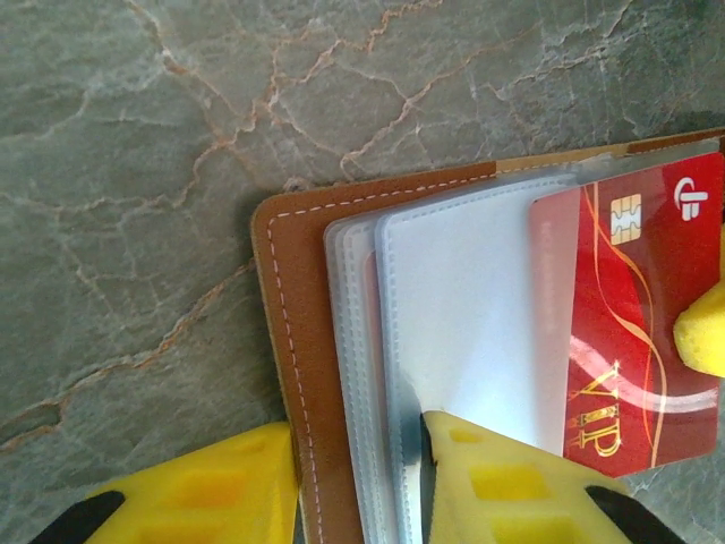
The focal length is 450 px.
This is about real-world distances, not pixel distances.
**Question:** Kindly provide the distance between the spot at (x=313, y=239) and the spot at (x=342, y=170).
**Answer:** 1.5 cm

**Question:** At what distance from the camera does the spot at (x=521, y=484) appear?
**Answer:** 6.8 cm

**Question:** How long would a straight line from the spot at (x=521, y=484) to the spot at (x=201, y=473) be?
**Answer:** 5.1 cm

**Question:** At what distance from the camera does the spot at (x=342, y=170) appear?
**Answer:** 8.7 cm

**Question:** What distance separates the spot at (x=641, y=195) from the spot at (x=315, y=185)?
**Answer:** 7.5 cm

